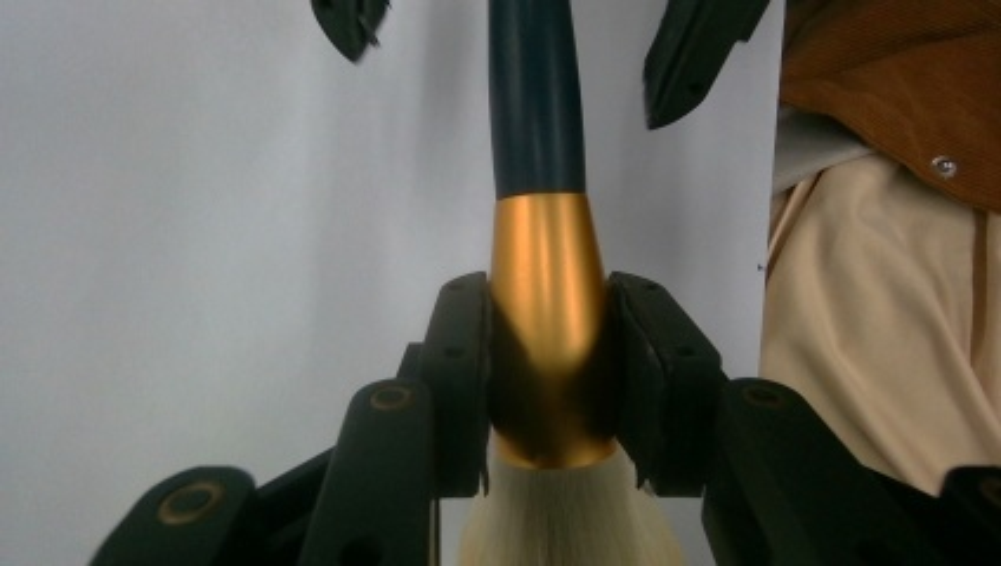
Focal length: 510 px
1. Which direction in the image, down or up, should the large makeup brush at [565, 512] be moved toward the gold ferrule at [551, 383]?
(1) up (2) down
(1) up
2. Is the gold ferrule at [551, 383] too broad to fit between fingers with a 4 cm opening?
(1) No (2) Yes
(1) No
